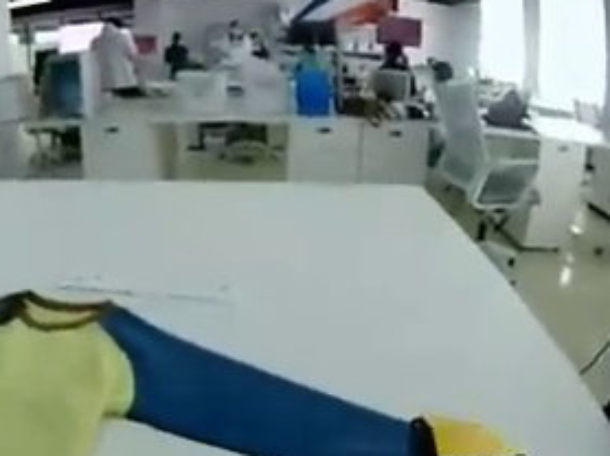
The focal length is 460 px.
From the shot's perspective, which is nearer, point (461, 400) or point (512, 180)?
point (461, 400)

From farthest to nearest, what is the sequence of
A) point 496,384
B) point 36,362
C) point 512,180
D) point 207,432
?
1. point 512,180
2. point 496,384
3. point 36,362
4. point 207,432

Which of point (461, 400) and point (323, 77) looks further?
point (323, 77)

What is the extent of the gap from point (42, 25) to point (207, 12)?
8.341 feet

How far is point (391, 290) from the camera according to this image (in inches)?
27.93

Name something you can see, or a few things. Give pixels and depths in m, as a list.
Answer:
- blue sleeve (260, 406): 0.447 m

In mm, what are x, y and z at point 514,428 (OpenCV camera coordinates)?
(238, 204, 429)

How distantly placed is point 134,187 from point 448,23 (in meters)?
7.816

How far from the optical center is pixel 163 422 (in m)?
0.407

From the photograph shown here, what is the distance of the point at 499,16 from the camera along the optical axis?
6.750m

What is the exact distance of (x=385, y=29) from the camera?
4844mm

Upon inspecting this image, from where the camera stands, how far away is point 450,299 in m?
0.693

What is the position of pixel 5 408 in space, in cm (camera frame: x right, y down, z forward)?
(-29.0, 19.1, 37.4)

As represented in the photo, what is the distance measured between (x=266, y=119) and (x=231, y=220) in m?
1.617

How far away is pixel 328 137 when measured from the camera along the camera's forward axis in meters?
2.475

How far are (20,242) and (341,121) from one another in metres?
1.935

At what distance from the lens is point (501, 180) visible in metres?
2.174

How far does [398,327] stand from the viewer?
24.08 inches
